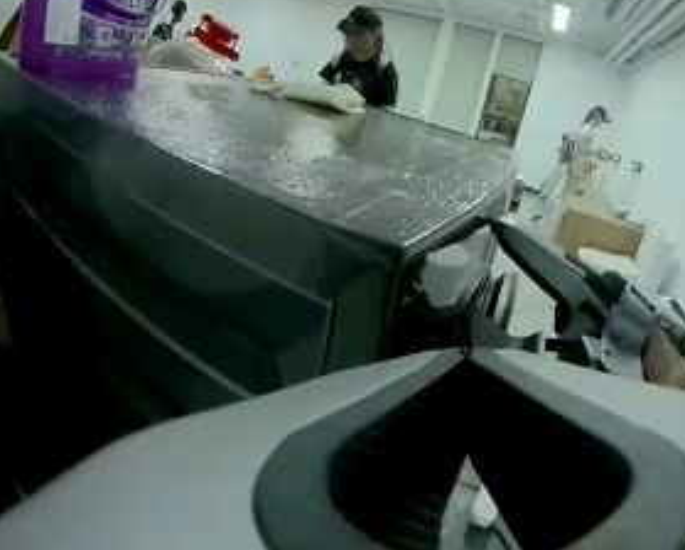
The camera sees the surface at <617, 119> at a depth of 326.7 centimetres.
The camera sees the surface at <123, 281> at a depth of 23.0 centimetres.
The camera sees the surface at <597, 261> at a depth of 220.0 centimetres.
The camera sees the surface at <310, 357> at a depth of 16.8 centimetres.
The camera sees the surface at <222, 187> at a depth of 16.3 centimetres.
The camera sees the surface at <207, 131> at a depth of 23.5 centimetres.
